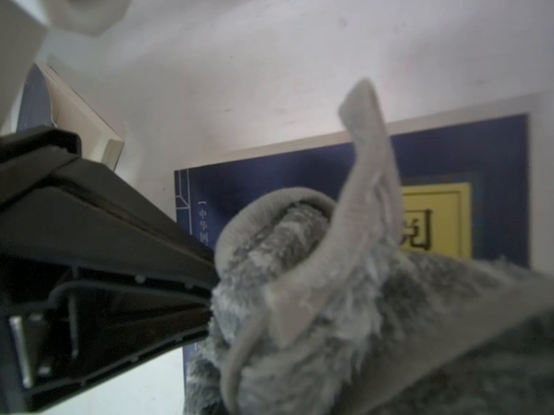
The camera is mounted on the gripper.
<question>Give me the range from the camera to the spot at pixel [157, 379].</question>
<answer>0.133 m</answer>
<question>delta depth the spot at pixel [183, 76] vs the spot at pixel [305, 90]?</question>
<answer>0.022 m</answer>
<question>So which is further, the spot at pixel [317, 33] or the spot at pixel [189, 108]?</question>
<answer>The spot at pixel [189, 108]</answer>
